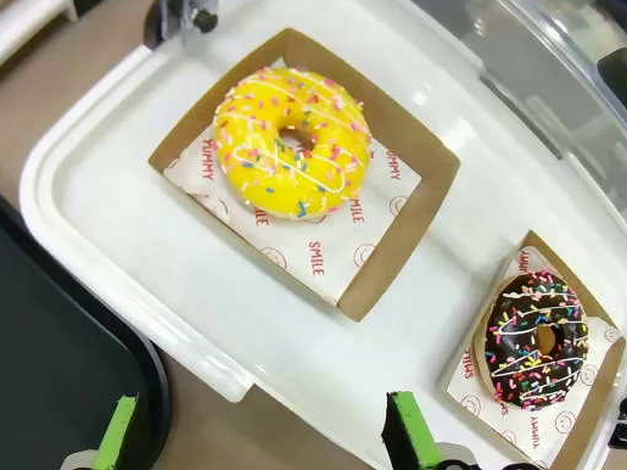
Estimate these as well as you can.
true distance the point at <398, 5> to the point at <582, 306>:
0.277 m
range the point at <57, 66> to the point at <61, 179>:
0.094 m
the point at <70, 178> depth estimate:
0.226 m
the point at <498, 35>–the point at <481, 50> distance:
0.021 m
